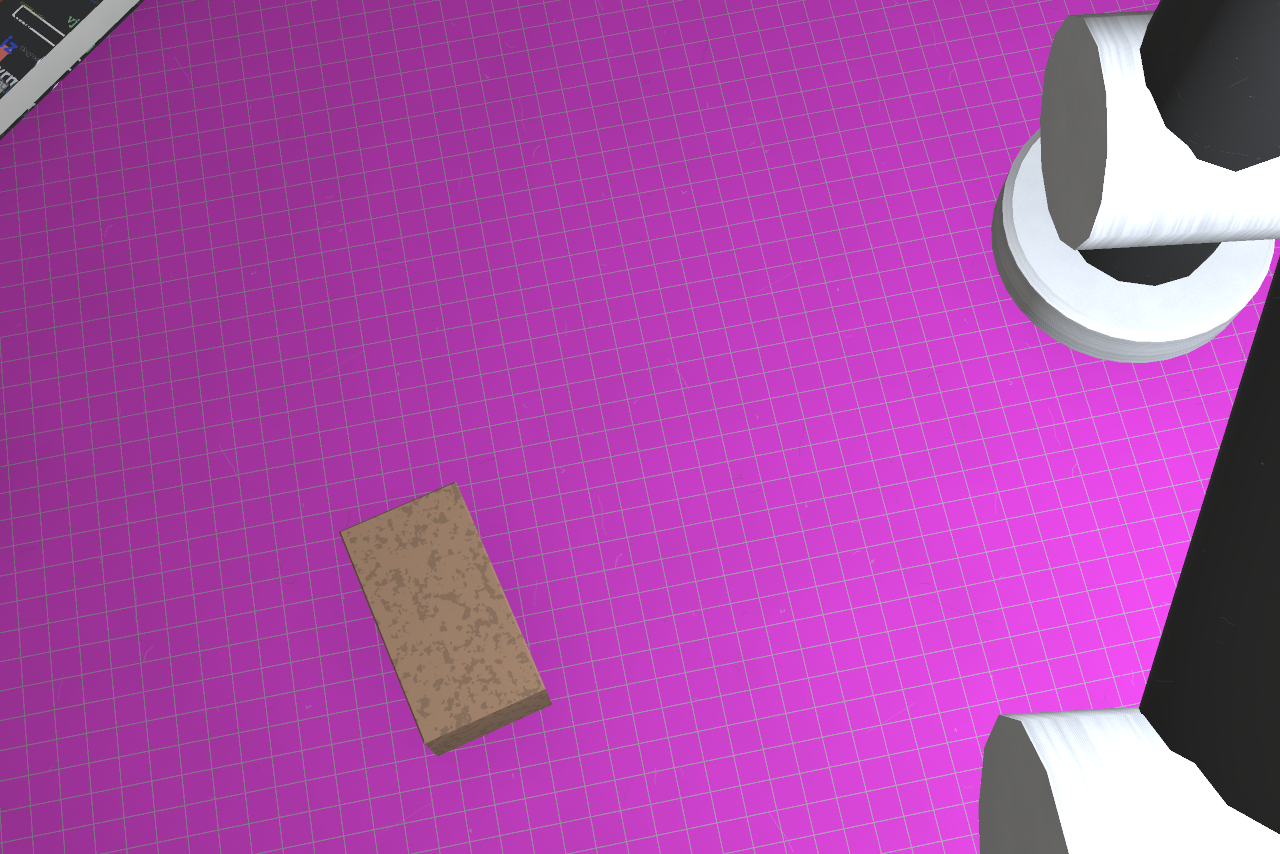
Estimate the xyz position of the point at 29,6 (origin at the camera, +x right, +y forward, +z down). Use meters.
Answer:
(-0.320, 0.796, -0.221)

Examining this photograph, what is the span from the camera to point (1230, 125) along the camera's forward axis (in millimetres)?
587

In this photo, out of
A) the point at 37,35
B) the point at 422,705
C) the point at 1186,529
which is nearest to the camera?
the point at 422,705

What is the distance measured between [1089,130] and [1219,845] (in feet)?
1.25

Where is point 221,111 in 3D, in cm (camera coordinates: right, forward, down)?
(-22.1, 80.1, -16.7)

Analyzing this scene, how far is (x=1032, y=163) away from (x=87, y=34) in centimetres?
49.6

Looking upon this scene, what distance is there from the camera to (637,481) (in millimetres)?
731

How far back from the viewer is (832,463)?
2.402 feet

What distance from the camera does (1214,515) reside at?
34.5 cm

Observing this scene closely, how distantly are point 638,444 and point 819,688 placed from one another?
0.475ft

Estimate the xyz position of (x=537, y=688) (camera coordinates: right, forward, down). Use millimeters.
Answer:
(-44, 654, 113)

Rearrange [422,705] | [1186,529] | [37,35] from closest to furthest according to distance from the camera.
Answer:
[422,705] → [1186,529] → [37,35]

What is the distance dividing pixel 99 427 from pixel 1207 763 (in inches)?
22.46

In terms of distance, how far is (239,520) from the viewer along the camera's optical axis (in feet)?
2.39

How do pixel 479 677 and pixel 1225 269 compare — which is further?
pixel 1225 269

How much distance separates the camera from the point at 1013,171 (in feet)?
2.45

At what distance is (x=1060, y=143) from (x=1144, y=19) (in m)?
0.07

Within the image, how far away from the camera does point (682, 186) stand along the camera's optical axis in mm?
783

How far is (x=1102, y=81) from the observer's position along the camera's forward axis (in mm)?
612

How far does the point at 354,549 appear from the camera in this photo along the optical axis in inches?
26.61

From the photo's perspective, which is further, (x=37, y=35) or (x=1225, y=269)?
(x=37, y=35)

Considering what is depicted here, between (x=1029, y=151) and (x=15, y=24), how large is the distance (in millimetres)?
525
